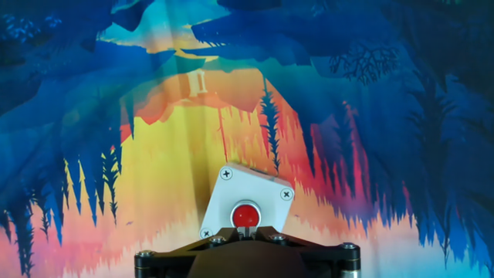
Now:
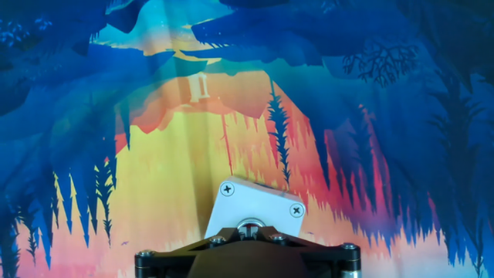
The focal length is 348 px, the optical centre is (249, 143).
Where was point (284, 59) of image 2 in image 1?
[276, 58]
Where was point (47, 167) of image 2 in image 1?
[58, 154]
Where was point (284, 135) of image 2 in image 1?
[275, 128]
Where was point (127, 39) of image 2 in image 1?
[131, 37]
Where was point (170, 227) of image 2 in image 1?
[170, 209]
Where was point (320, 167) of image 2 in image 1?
[307, 157]
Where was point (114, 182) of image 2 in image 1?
[120, 168]
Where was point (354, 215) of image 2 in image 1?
[335, 200]
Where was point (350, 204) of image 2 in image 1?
[332, 190]
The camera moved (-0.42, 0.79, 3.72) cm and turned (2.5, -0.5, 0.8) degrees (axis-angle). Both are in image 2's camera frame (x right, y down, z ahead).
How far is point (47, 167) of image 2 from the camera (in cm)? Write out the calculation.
Match in image 1: (58, 154)
Lens distortion: small
With the camera's turn undone = (58, 154) rotated by (-2.5, 0.5, -0.8) degrees = (62, 172)
Parallax in x = 62 - 47 = 15 px
Pixels from centre = 62 - 249 = -187 px
Depth = (focal length × move right - pixels from centre × move ahead) / parallax = (348 × (-0.42) - (-187) × 3.72) / 15 = (-146.16 - (-695.64)) / 15 = 549.48 / 15 = 36.6 cm
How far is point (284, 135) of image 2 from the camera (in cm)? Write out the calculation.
Match in image 1: (275, 128)
Lens distortion: small
With the camera's turn undone = (275, 128) rotated by (-2.5, 0.5, -0.8) degrees = (278, 143)
Parallax in y = 143 - 135 = 8 px, too small to triangulate
Estimated depth ≈ 36.8 cm
